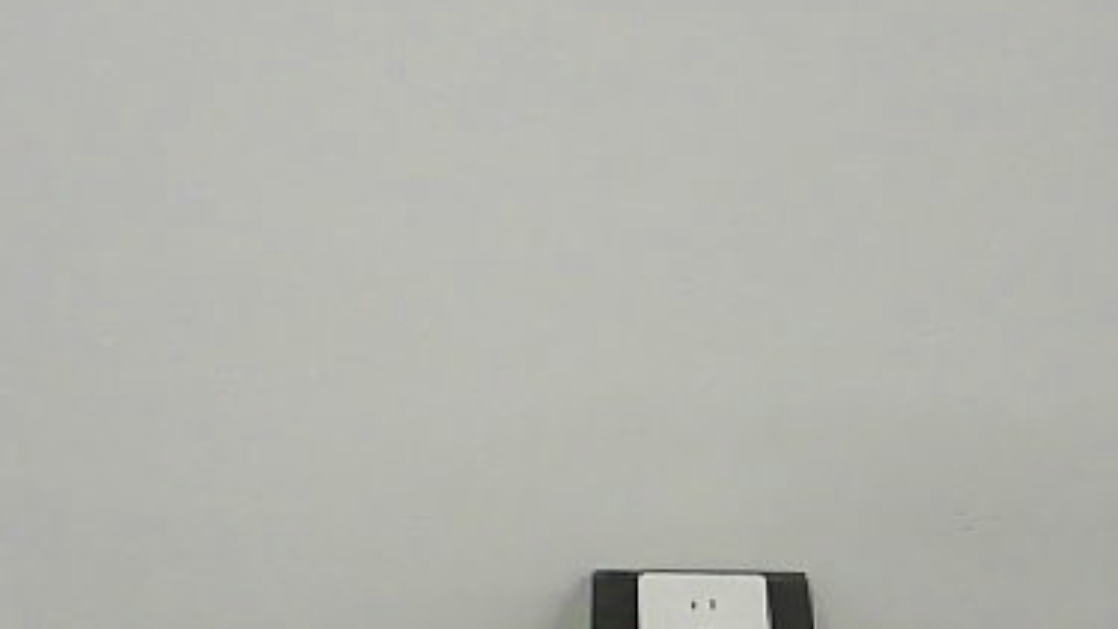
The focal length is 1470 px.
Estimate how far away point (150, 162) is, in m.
0.891
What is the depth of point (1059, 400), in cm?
95.0
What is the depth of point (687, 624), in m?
0.958
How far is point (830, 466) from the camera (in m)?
0.964
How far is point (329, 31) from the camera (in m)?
0.856
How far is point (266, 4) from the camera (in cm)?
85.2
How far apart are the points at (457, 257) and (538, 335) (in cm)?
7.1
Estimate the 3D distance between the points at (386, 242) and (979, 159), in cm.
36.5
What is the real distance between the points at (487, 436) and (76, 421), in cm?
26.9
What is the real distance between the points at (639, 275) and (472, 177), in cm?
11.9
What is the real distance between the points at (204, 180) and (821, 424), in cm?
41.6
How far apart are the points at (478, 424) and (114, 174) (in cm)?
27.2
